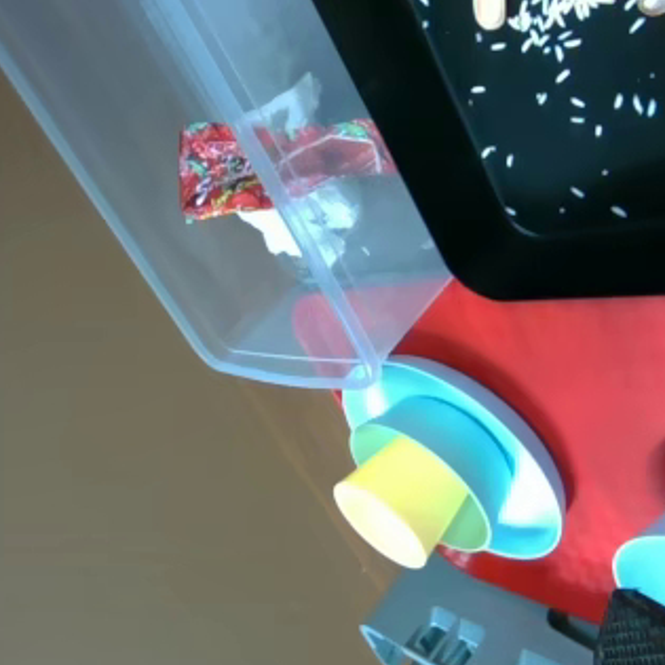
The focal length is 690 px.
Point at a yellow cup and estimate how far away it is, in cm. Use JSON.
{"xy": [404, 492], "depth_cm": 43.3}
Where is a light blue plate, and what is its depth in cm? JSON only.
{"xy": [530, 518], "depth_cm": 46.6}
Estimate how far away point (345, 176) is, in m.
0.354
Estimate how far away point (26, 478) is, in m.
0.635
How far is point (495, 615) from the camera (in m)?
0.557
